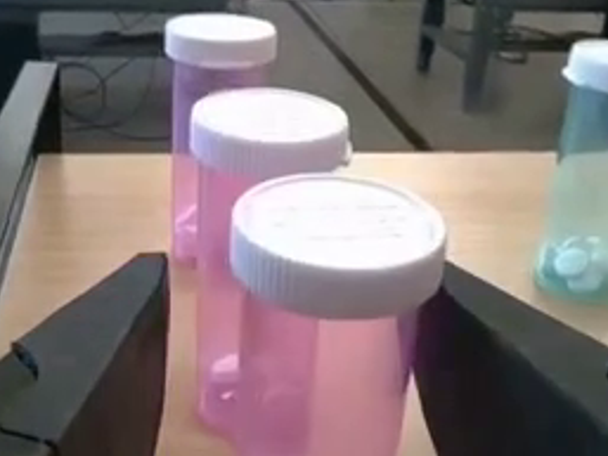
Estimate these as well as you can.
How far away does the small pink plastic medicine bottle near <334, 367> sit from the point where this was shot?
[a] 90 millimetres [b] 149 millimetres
a
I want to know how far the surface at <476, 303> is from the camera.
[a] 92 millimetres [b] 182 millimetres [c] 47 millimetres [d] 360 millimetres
a
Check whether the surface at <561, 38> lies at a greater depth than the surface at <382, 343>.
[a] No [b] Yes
b
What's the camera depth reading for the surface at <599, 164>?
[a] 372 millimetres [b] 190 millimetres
b
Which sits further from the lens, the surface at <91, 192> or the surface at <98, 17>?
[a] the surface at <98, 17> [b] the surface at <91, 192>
a
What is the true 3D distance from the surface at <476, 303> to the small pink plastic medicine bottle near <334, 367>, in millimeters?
18 millimetres
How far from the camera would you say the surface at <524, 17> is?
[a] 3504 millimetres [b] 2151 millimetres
a
